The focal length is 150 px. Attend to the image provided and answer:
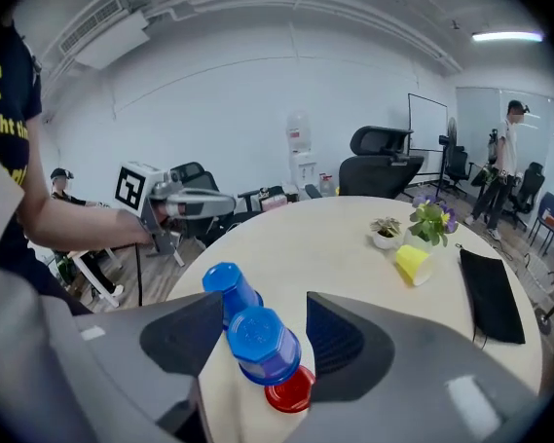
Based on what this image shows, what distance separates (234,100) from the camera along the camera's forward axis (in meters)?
1.438

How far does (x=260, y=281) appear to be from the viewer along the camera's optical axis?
0.328 m

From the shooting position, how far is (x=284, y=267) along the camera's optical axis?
0.360 meters

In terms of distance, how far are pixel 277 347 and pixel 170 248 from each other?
223mm

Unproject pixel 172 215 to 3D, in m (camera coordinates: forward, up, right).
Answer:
(0.189, 0.009, -0.155)

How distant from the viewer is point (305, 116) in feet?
4.878

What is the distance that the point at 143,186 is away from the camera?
151mm

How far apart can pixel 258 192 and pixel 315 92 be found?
5.279 feet

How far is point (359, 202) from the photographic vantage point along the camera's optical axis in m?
0.612

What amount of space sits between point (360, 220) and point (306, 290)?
0.339 metres

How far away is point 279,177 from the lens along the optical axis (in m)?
1.977

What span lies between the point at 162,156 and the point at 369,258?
7.655ft

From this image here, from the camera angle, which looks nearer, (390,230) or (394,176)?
(390,230)

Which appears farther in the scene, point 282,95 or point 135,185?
point 282,95

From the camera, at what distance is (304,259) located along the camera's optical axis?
0.373 meters

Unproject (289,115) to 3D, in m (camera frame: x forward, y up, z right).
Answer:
(1.534, 1.272, 0.168)

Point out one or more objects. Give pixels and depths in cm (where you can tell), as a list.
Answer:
- blue cup (265, 346): 9.1 cm
- red cup (294, 392)

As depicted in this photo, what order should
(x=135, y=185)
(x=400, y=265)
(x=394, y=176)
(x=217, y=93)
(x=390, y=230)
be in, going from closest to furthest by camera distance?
(x=135, y=185) < (x=400, y=265) < (x=390, y=230) < (x=394, y=176) < (x=217, y=93)
